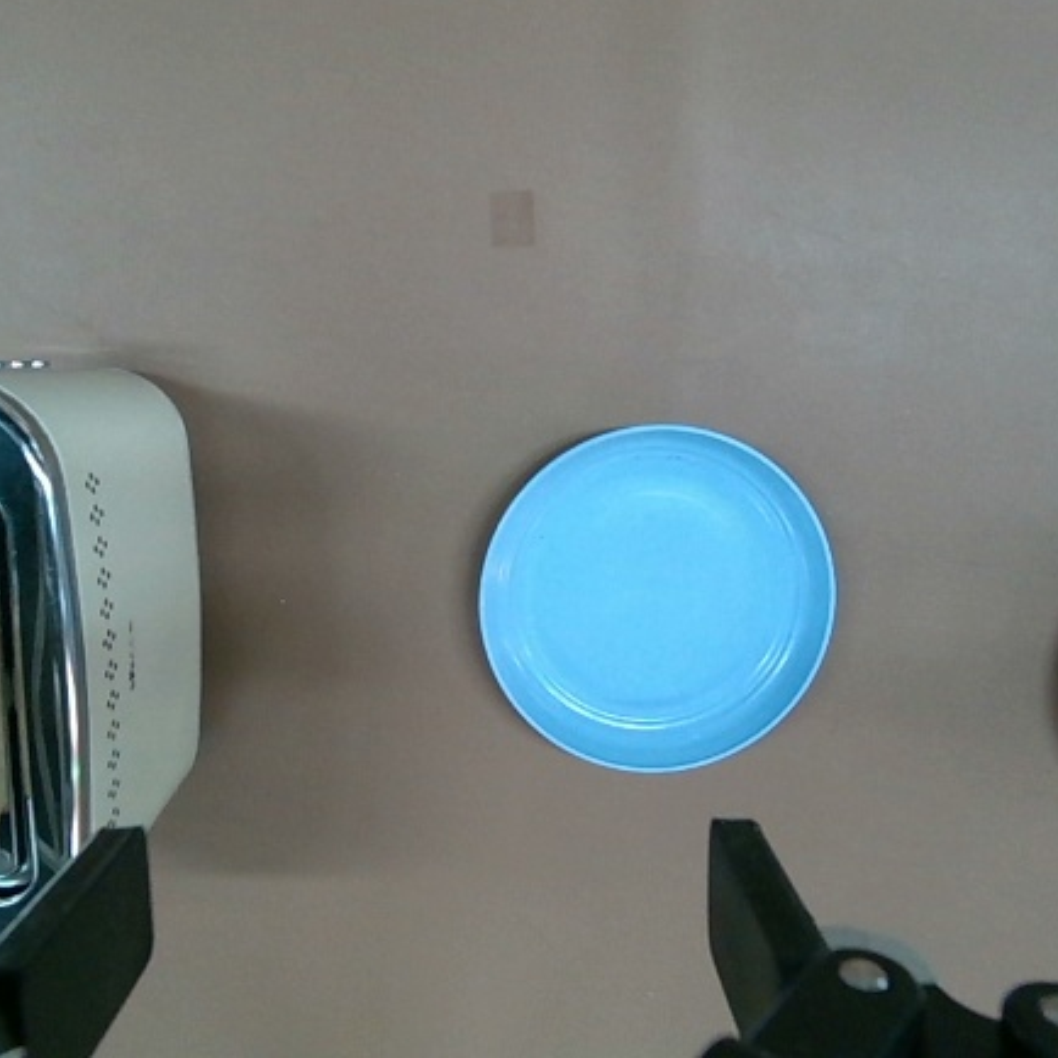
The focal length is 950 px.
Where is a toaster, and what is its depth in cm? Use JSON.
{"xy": [30, 479], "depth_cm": 35.0}
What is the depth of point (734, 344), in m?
0.53
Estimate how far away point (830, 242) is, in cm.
52.4
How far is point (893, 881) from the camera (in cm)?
57.8
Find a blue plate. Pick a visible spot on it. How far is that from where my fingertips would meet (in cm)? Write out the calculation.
Where the fingertips would meet: at (436, 840), depth ≈ 16.4 cm
Blue plate: at (659, 576), depth ≈ 54.1 cm
Forward = object depth − fingertip depth = 54.1 − 16.4 = 37.7 cm
Right of the fingertips ≈ 10.4 cm
Down from the fingertips ≈ -0.9 cm
Straight-line distance = √(forward² + right² + down²) = √(37.7² + 10.4² + (-0.9)²) = 39.1 cm
